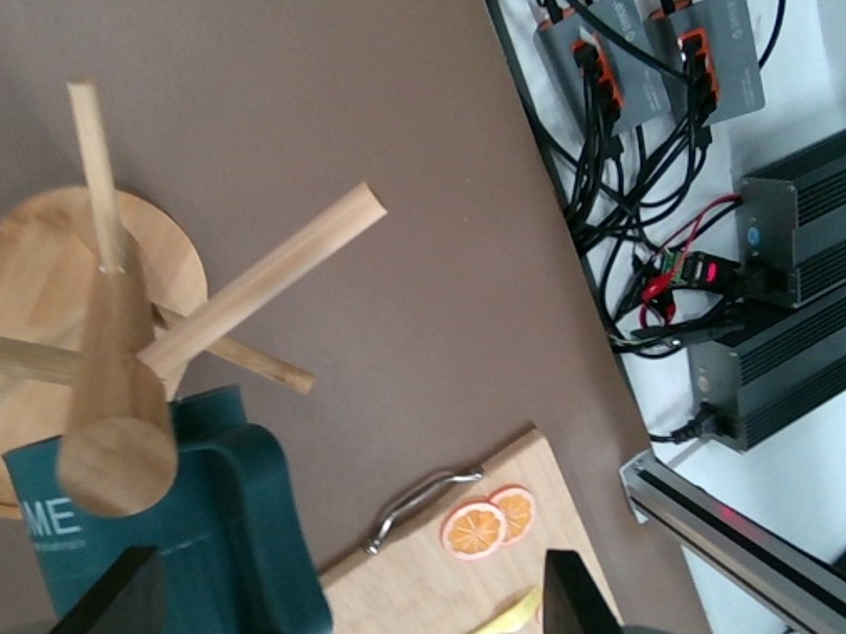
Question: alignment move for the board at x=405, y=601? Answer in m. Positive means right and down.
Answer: [0.020, 0.191]

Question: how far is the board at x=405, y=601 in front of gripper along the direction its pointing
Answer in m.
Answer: 0.370

